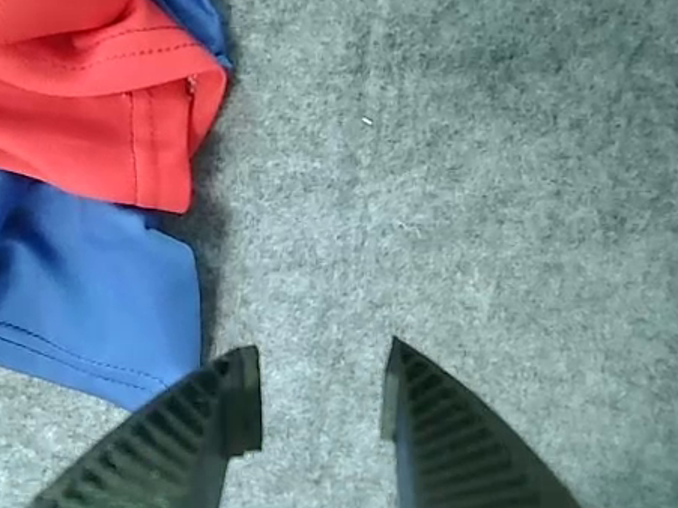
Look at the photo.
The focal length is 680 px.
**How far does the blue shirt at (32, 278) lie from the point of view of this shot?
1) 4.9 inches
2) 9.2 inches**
2) 9.2 inches

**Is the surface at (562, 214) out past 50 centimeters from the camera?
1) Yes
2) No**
2) No

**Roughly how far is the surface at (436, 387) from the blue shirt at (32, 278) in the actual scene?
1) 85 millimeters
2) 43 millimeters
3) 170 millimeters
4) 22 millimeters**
3) 170 millimeters

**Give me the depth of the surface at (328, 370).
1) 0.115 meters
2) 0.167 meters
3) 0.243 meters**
3) 0.243 meters

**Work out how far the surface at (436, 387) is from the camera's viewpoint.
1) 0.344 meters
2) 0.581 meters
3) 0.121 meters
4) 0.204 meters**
3) 0.121 meters

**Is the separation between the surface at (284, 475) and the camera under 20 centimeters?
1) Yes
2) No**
2) No

